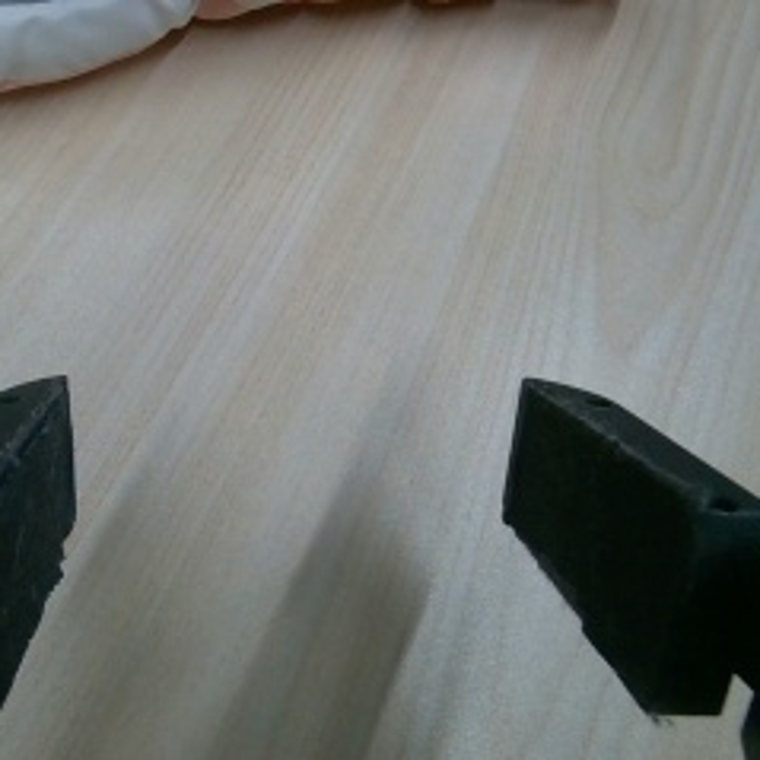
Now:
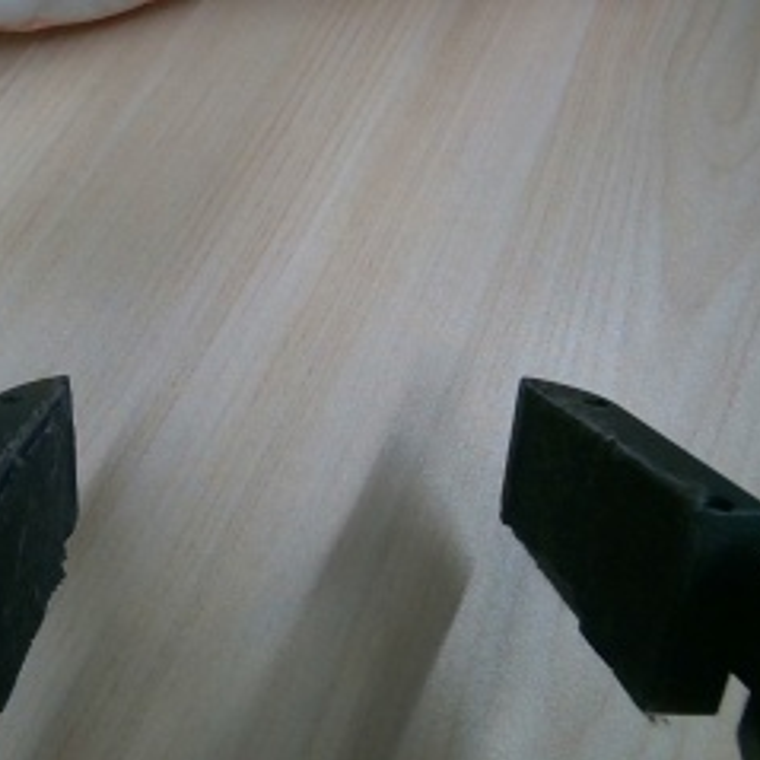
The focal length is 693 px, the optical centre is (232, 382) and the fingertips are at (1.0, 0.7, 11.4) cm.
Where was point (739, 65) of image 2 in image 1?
[666, 121]
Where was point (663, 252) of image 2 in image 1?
[598, 297]
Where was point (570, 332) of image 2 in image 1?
[511, 372]
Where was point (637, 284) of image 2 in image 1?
[574, 327]
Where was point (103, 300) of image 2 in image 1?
[68, 348]
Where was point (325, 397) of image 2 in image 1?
[278, 438]
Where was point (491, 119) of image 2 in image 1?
[436, 173]
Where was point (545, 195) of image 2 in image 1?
[487, 244]
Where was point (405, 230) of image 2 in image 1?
[355, 278]
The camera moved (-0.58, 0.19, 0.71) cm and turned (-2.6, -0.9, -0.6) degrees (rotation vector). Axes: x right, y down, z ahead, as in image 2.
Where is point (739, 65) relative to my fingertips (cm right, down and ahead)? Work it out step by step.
Match in image 1: (666, 121)
Lens distortion: small
Without the rotation = (666, 121) rotated by (2.6, 0.9, 0.6) degrees = (692, 86)
Shift in x = 692 − 739 = -47 px
Pixels from centre = 692 − 232 = 460 px
Depth = (focal length × move right − pixels from centre × move ahead) / shift = (693 × (-0.58) − 460 × 0.71) / (-47) = (-401.94 − 326.6) / (-47) = -728.54 / (-47) = 15.5 cm
Right of the camera ≈ 11.5 cm
Down from the camera ≈ -7.2 cm
From the fingertips = (right, down, depth) − fingertips = (11.5, -7.2, 15.5) − (1.0, 0.7, 11.4) = (10.5, -7.9, 4.1) cm
Would the fingertips close on that exact spot? no
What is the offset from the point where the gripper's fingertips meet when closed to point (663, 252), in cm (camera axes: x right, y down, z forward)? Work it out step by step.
Match in image 1: (598, 297)
Lens distortion: small
Without the rotation = (598, 297) rotated by (2.6, 0.9, 0.6) degrees = (616, 268)
Shift in x = 616 − 663 = -47 px
Pixels from centre = 616 − 232 = 384 px
Depth = (focal length × move right − pixels from centre × move ahead) / shift = (693 × (-0.58) − 384 × 0.71) / (-47) = (-401.94 − 272.64) / (-47) = -674.58 / (-47) = 14.4 cm
Right of the camera = (x − centre x) × depth / focal length = (663 − 232) × 14.4 / 693 = 9.0 cm
Down from the camera = (y − centre y) × depth / focal length = (252 − 382) × 14.4 / 693 = -2.7 cm
From the fingertips = (right, down, depth) − fingertips = (9.0, -2.7, 14.4) − (1.0, 0.7, 11.4) = (8.0, -3.4, 3.0) cm
Would the fingertips close on that exact spot? no
